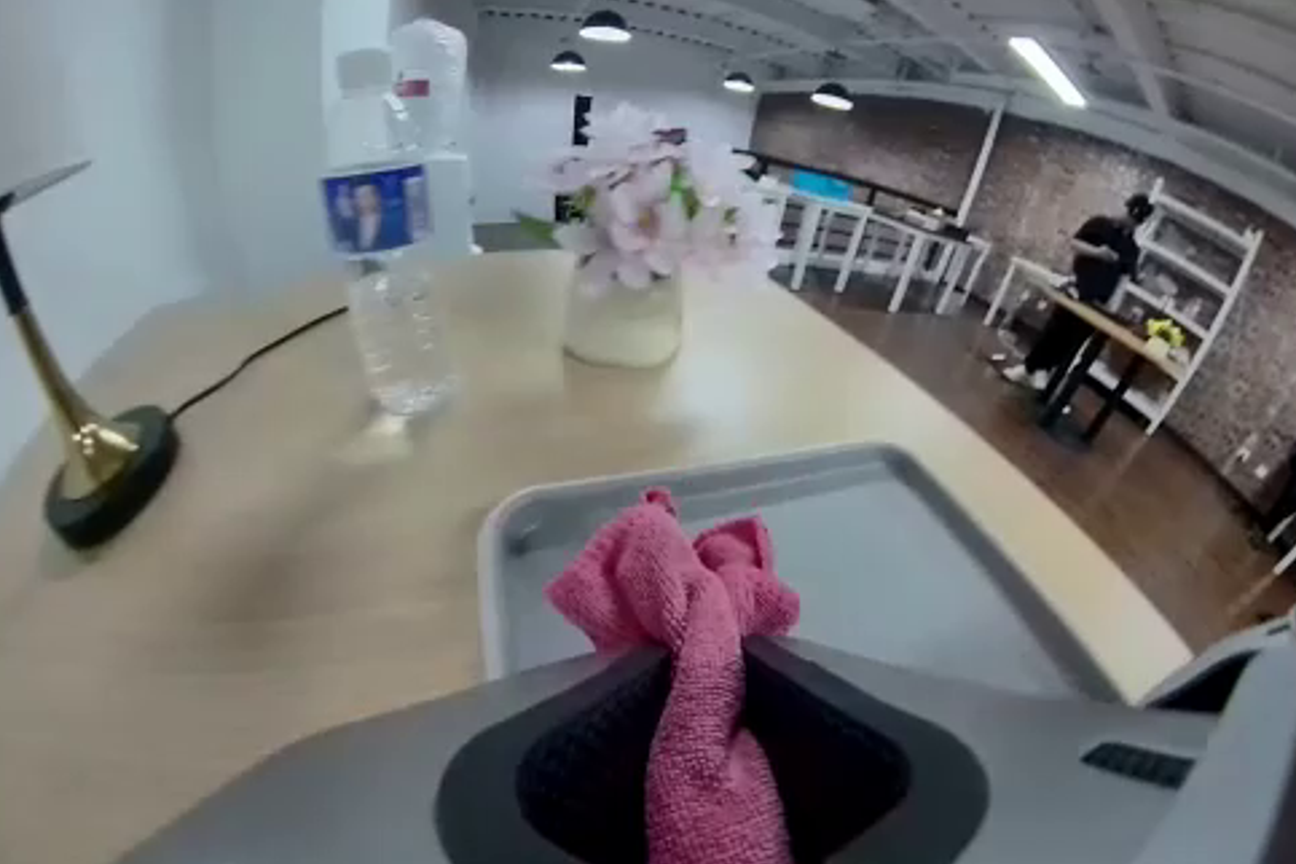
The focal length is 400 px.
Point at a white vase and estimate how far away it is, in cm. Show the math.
Pixel: (623, 326)
Edge pixels: (567, 321), (680, 321)
Size in pixels = 680 - 567 = 113 px
True size ~ 9.5 cm
Depth = focal length * true size / size in pixels = 400 * 9.5 / 113 = 33.6 cm
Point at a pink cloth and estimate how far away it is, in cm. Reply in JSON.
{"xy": [682, 602], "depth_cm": 10.4}
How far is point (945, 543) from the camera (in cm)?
22.0
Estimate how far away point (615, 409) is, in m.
0.296
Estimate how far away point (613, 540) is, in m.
0.116
